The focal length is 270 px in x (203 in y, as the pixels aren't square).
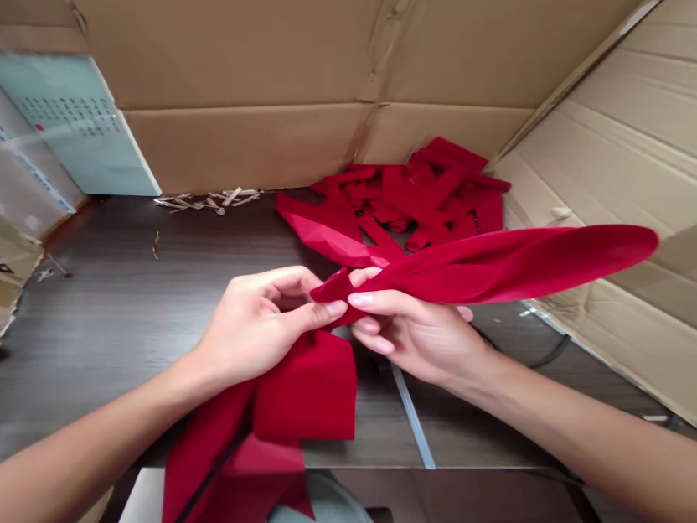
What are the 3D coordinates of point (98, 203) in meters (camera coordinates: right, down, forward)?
(-0.454, -0.146, 0.407)

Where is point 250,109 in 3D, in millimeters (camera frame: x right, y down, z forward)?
(-139, -287, 375)

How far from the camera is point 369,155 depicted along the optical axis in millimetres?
530

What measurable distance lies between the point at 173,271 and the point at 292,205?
0.250 meters

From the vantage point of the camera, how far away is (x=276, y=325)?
0.151 m

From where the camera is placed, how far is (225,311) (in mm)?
153

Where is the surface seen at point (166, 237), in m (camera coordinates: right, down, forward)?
(-0.262, -0.049, 0.345)

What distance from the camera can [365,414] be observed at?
227mm

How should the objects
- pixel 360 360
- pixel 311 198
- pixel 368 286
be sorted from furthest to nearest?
pixel 311 198, pixel 360 360, pixel 368 286

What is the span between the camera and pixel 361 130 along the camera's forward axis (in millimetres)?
468

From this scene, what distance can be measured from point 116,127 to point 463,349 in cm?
51.8

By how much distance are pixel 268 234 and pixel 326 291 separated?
10.57 inches

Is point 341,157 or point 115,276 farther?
point 341,157

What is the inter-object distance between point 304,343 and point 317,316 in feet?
0.090

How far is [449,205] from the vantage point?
48.4 centimetres

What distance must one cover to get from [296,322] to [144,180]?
0.444 metres

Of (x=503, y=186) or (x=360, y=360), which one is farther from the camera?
(x=503, y=186)

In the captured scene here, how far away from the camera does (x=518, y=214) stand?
480mm

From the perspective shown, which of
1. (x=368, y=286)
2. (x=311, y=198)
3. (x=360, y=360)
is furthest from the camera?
(x=311, y=198)

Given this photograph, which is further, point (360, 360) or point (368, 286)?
point (360, 360)

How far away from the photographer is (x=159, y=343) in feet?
0.698

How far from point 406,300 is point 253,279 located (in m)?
0.100

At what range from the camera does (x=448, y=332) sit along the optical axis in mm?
189
